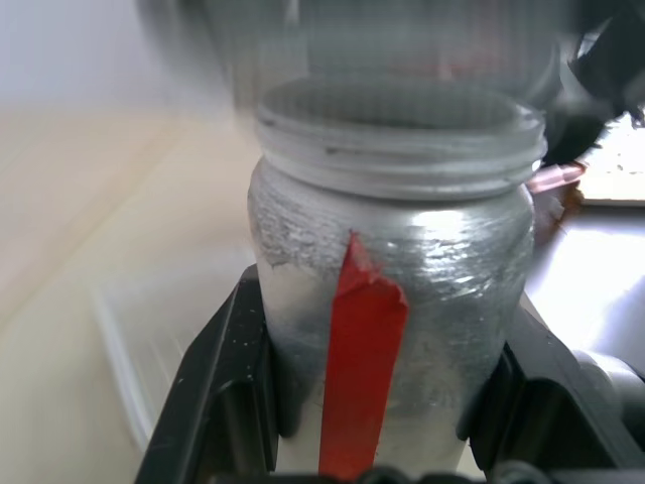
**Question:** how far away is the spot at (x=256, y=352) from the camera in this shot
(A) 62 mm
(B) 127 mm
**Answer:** A

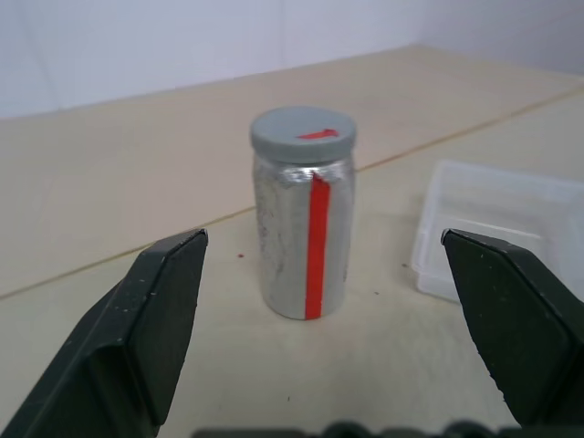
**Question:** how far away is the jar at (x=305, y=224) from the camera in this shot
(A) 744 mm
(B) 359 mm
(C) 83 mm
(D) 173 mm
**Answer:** D

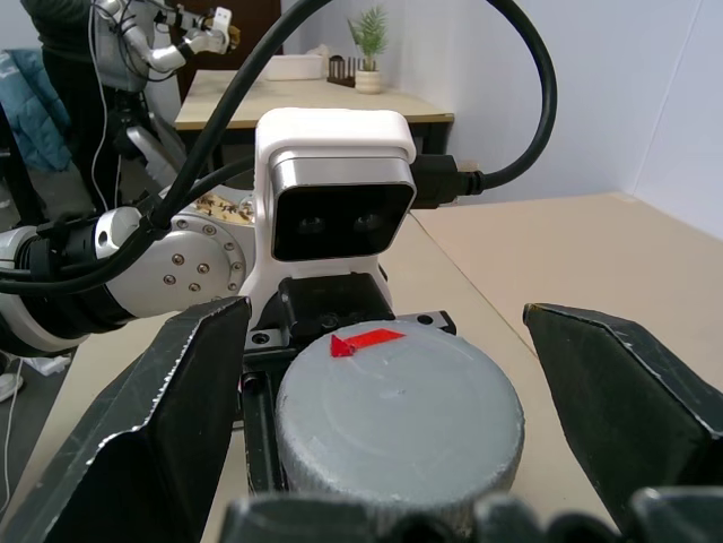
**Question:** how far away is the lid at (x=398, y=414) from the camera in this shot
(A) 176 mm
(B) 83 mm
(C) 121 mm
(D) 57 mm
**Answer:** B

